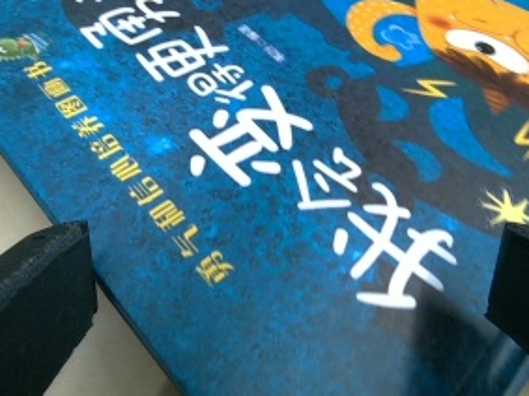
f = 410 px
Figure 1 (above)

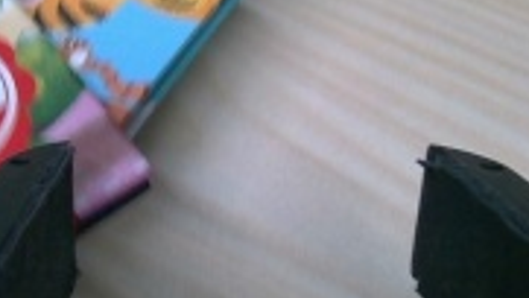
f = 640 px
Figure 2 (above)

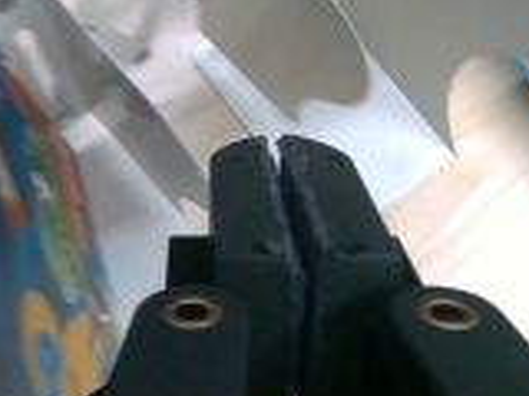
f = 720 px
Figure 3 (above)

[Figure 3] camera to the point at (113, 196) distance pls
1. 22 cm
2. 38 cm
2
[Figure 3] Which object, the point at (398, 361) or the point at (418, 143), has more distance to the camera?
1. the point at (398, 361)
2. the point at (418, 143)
2
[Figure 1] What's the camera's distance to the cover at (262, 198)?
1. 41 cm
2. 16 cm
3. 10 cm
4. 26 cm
3
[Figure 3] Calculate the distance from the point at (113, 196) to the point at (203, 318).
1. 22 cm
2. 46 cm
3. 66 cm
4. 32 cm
4
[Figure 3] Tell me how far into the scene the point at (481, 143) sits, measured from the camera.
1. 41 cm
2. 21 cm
1
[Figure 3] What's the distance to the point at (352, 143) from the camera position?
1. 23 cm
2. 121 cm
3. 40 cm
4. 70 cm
3
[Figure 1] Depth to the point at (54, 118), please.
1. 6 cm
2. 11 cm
2
